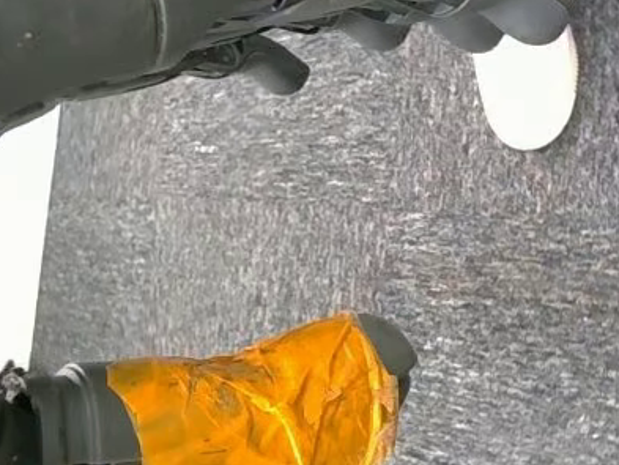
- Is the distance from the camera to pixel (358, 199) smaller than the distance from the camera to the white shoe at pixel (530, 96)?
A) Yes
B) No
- B)
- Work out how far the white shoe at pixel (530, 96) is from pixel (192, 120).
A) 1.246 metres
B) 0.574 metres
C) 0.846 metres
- B)
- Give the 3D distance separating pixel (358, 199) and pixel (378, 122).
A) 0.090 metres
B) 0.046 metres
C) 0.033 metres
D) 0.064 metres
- A)
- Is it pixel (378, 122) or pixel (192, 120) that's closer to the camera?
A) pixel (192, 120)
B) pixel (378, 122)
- B)
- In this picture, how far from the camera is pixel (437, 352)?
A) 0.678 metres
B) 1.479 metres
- A)
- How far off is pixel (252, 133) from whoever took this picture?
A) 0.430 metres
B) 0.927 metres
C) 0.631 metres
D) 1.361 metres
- B)
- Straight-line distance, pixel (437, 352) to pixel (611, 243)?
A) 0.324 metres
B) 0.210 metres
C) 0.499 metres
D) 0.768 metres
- B)
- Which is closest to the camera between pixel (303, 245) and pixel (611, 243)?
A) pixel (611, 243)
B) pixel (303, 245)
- A)
